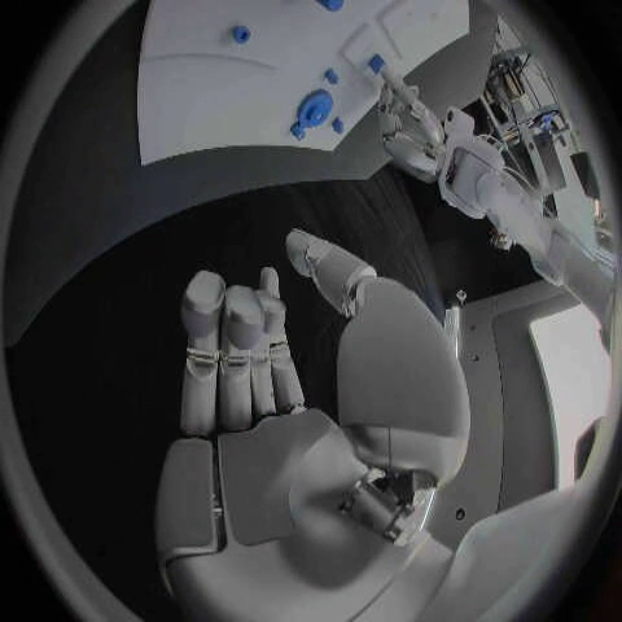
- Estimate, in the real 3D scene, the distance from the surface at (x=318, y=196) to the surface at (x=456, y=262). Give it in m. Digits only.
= 3.197
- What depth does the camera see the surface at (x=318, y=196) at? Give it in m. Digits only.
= 0.926
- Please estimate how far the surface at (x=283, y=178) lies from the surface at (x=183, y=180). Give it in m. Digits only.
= 0.231
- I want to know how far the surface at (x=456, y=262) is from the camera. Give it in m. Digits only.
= 2.522
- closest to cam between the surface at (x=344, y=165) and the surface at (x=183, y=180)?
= surface at (x=183, y=180)
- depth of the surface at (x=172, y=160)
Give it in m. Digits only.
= 0.147
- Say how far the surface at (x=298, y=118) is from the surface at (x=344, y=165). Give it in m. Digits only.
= 0.313
